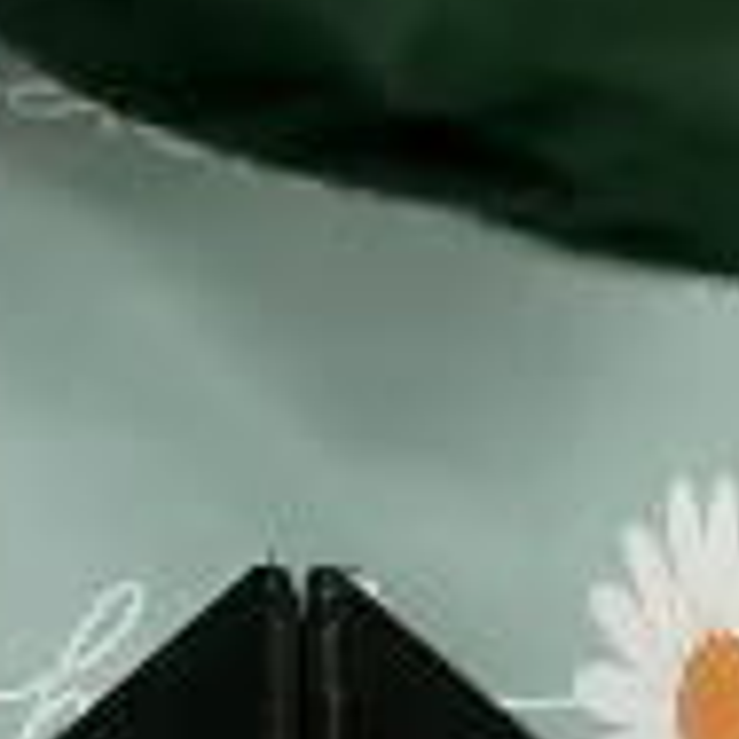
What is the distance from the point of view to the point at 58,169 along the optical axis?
36.3 cm

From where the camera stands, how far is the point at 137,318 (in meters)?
0.374

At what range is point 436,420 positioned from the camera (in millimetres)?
431

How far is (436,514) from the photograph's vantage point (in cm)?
42.9

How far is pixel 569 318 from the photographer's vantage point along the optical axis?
465 millimetres

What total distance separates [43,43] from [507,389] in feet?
0.485

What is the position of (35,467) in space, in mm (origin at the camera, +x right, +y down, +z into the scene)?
(-63, 19, 356)

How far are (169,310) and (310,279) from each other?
0.039m

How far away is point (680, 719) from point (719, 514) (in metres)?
0.055

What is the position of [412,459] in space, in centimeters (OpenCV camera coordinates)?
(1.0, 2.0, 42.5)

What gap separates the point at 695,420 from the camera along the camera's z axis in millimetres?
498

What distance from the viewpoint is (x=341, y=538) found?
16.07 inches

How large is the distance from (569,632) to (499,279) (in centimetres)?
8.8

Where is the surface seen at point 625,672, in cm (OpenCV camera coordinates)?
(6.4, 7.5, 47.3)

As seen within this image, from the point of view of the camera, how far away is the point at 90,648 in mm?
362

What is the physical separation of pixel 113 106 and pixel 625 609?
19.0 cm

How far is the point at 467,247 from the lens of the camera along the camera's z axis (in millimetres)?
440

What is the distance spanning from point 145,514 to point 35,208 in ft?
0.211
